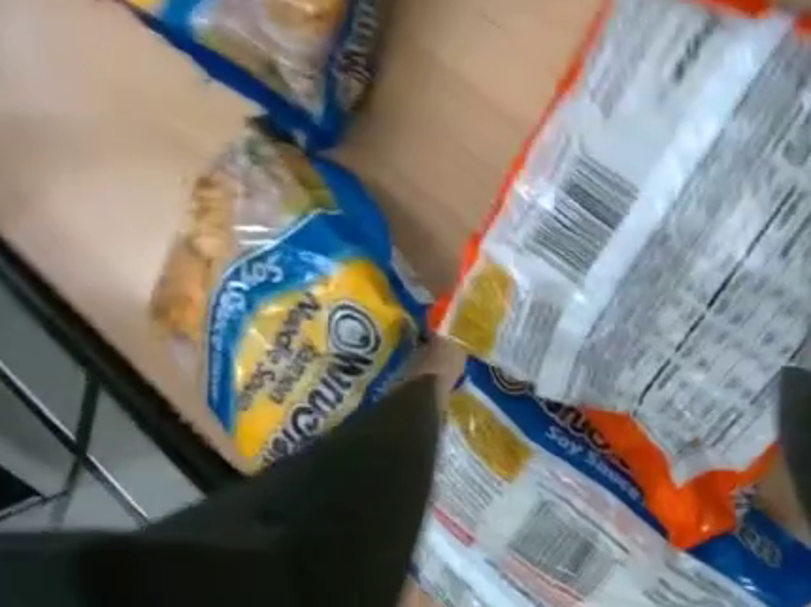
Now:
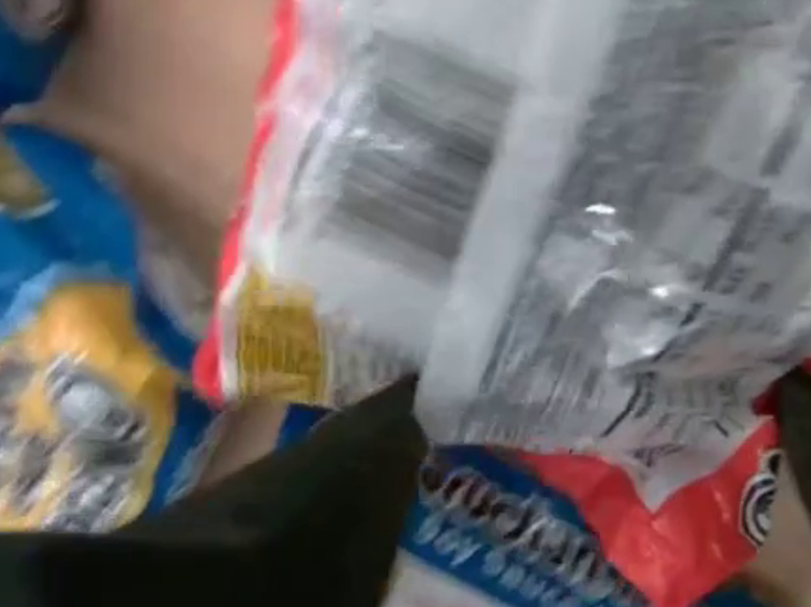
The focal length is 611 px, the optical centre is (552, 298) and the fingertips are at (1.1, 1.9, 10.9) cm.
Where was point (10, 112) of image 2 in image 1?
[318, 152]
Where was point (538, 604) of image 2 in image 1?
[618, 487]
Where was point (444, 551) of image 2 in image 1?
[563, 445]
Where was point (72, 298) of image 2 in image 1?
[351, 269]
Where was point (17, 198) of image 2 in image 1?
[326, 205]
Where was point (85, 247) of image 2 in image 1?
[362, 241]
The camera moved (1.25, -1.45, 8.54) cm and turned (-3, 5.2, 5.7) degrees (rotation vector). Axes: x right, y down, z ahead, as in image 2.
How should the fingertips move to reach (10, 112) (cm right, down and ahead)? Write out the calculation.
Same point in image 1: (318, 152)
Lens distortion: small
Without the rotation = (318, 152) rotated by (3, -5.2, -5.7) degrees = (232, 139)
Parallax in x = 232 − 10 = 222 px
Pixels from centre = 232 − 552 = -320 px
Depth = (focal length × move right − pixels from centre × move ahead) ÷ parallax = (611 × 1.25 − (-320) × 8.54) ÷ 222 = (763.75 − (-2732.8)) ÷ 222 = 3496.55 ÷ 222 = 15.8 cm
Right of the camera ≈ -14.2 cm
Down from the camera ≈ -4.8 cm
Offset = (right, down, depth) − fingertips = (-14.2, -4.8, 15.8) − (1.1, 1.9, 10.9) = (-15.3, -6.7, 4.9) cm
Between the fingers? no
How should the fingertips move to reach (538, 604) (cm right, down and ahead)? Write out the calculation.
Same point in image 1: (618, 487)
Lens distortion: small
Without the rotation = (618, 487) rotated by (3, -5.2, -5.7) degrees = (578, 447)
Parallax in y = 447 − 604 = -157 px
Pixels from centre = 447 − 298 = 149 px
Depth = (focal length × move down − pixels from centre × move ahead) ÷ parallax = (611 × (-1.45) − 149 × 8.54) ÷ (-157) = (-885.95 − 1272.46) ÷ (-157) = -2158.41 ÷ (-157) = 13.7 cm
Right of the camera = (x − centre x) × depth ÷ focal length = (538 − 552) × 13.7 ÷ 611 = -0.3 cm
Down from the camera = (y − centre y) × depth ÷ focal length = (604 − 298) × 13.7 ÷ 611 = 6.9 cm
Offset = (right, down, depth) − fingertips = (-0.3, 6.9, 13.7) − (1.1, 1.9, 10.9) = (-1.4, 5.0, 2.8) cm
Between the fingers? no
